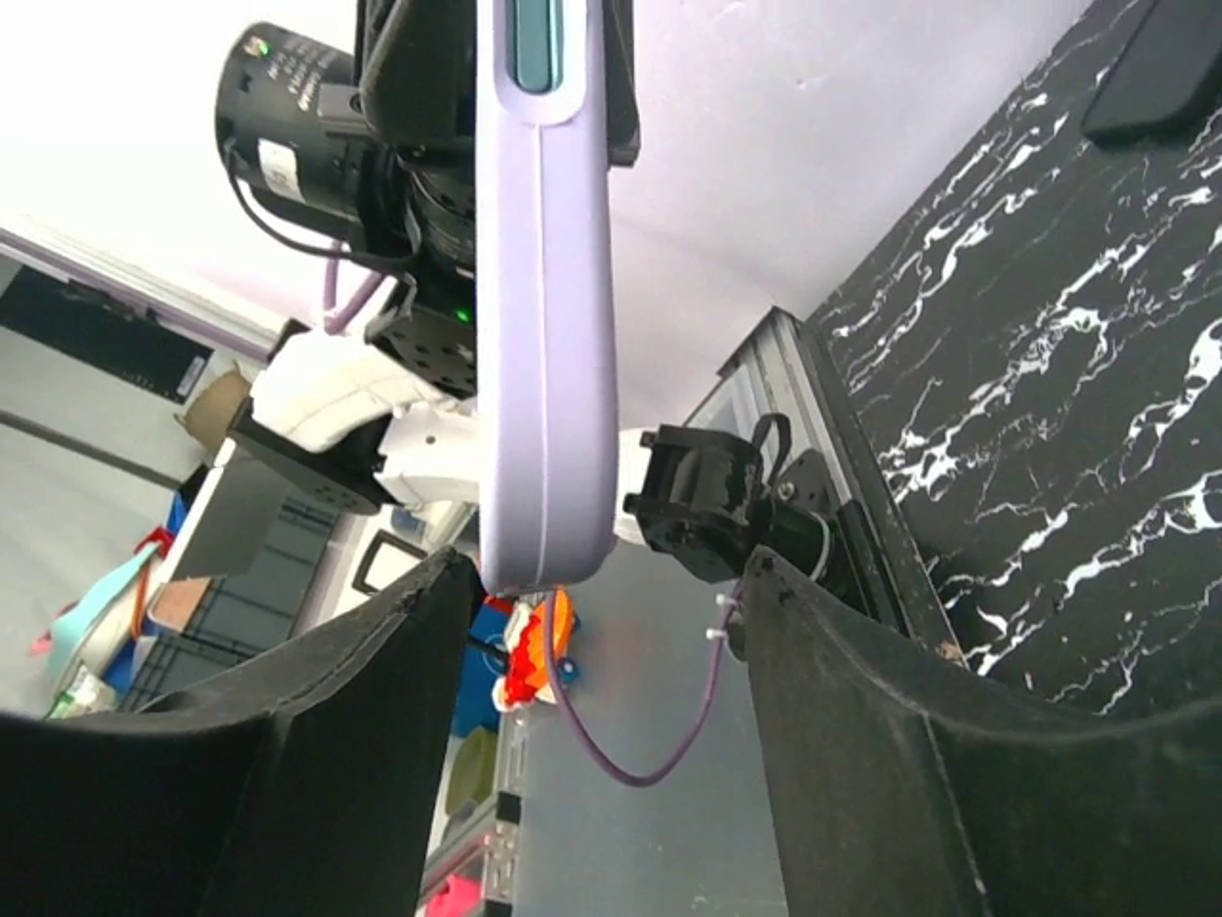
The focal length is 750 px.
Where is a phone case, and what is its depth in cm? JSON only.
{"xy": [543, 285], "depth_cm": 6.3}
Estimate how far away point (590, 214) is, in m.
0.07
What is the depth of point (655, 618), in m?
0.71
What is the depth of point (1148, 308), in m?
0.39
